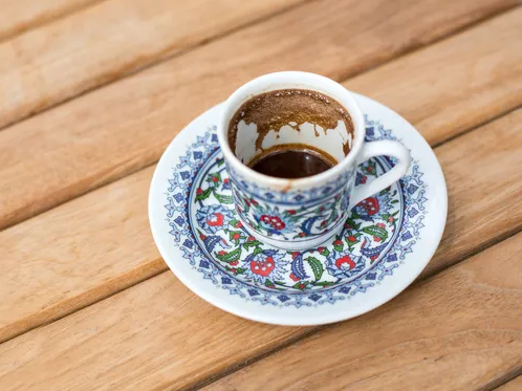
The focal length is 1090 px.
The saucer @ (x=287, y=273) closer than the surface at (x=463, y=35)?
yes

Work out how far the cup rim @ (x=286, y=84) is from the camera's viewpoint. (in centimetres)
44.2 centimetres, roughly.

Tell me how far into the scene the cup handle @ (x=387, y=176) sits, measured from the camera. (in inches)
About 17.1 inches.

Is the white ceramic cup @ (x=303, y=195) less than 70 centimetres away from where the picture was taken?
yes

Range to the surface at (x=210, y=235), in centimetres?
Somewhere near 44.8 centimetres.

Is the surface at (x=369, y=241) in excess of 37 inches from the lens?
no

